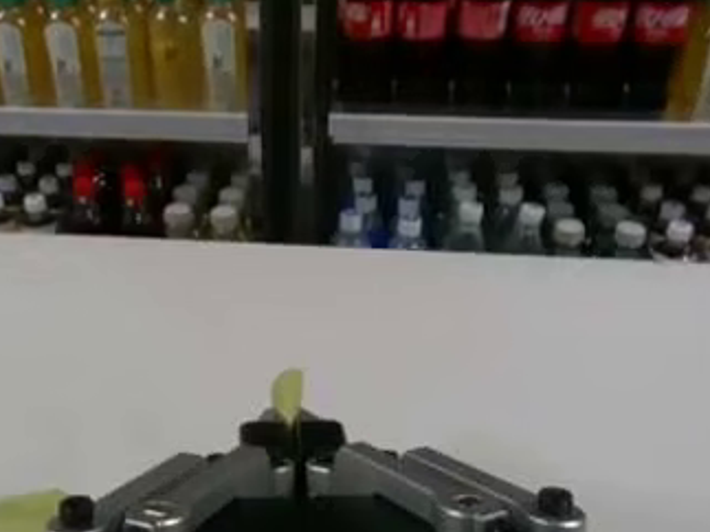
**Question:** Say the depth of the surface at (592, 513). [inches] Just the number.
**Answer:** 11.9

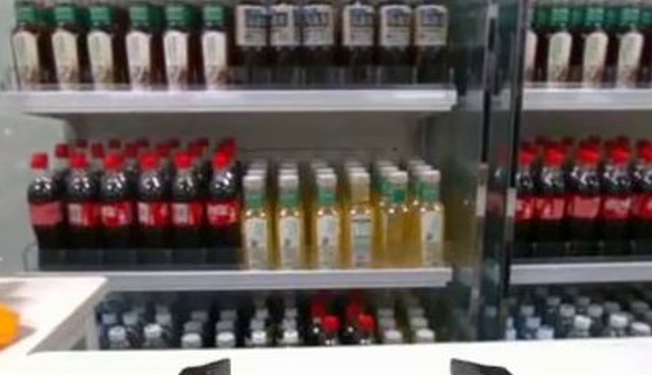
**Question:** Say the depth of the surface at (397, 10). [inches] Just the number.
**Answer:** 42.7

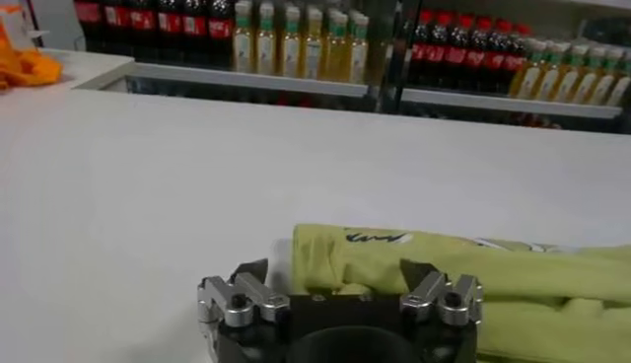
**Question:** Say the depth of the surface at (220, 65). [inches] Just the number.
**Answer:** 39.2

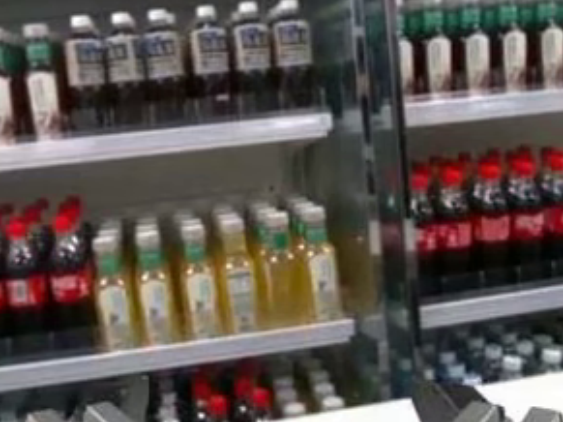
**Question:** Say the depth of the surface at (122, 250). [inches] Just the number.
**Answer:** 43.1

